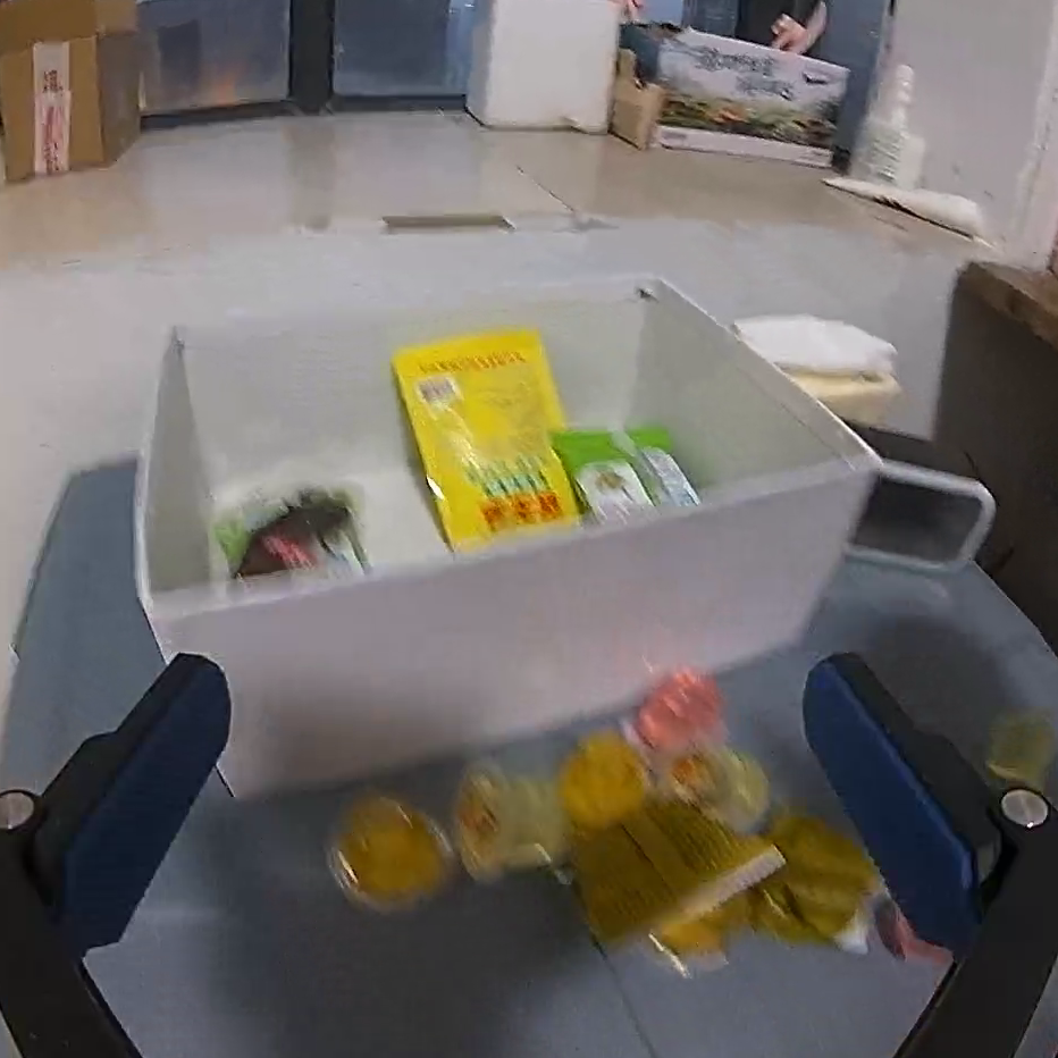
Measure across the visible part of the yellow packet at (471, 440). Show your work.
Physical size ~ 8.9 cm
Endpoints: (416, 454), (564, 418)
Size in pixels = sqrt((564 - 416)**2 + (454 - 418)**2) = 152 px
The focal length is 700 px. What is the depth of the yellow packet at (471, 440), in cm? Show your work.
Depth = focal length * physical size / size in pixels = 700 * 8.9 / 152 = 41.0 cm
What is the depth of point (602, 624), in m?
0.26
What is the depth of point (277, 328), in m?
0.35
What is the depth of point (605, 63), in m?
0.76
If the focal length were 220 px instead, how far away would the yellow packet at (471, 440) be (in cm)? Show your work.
Depth = focal length * physical size / size in pixels = 220 * 8.9 / 152 = 12.9 cm
